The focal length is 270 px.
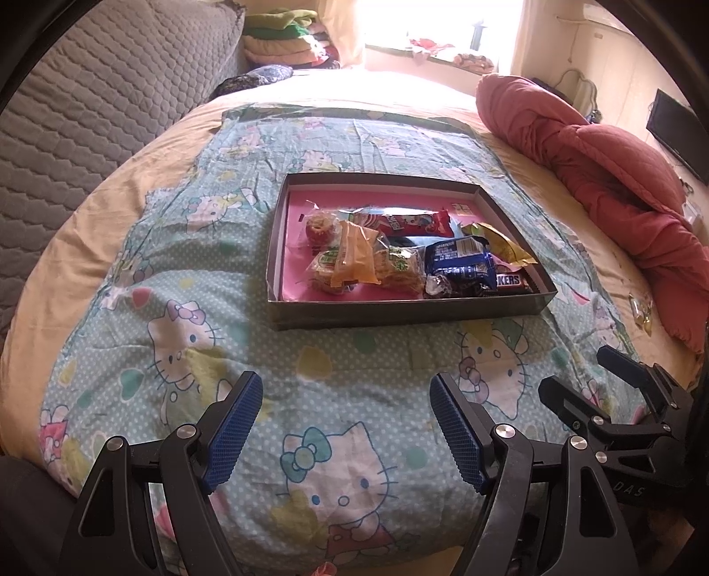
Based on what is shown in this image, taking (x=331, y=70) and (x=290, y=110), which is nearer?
(x=290, y=110)

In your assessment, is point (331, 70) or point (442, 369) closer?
point (442, 369)

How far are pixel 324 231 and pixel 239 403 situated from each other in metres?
0.213

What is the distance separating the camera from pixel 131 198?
0.322 m

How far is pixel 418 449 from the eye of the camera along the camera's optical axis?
0.574 feet

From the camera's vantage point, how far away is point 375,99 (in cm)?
74.9

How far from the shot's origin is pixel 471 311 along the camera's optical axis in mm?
241

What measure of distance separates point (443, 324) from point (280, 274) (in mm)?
164

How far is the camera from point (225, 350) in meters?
0.195

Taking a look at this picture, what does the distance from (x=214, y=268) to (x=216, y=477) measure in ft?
0.817

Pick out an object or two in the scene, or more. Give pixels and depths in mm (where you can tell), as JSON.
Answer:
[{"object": "red packet", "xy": [408, 222], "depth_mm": 287}, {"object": "blue packet", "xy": [461, 264], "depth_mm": 246}, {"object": "orange packet", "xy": [355, 259], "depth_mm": 222}, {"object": "pink floor", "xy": [331, 294]}]

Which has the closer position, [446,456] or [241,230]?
[446,456]

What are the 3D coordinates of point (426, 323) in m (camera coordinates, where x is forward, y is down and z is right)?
(0.245, 0.018, 0.072)

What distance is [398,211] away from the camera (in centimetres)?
35.1

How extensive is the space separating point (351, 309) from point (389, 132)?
1.734ft

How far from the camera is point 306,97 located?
70.7cm

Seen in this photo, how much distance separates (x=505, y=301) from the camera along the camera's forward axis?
0.238m

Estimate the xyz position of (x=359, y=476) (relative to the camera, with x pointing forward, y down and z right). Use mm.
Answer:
(158, 116, 7)
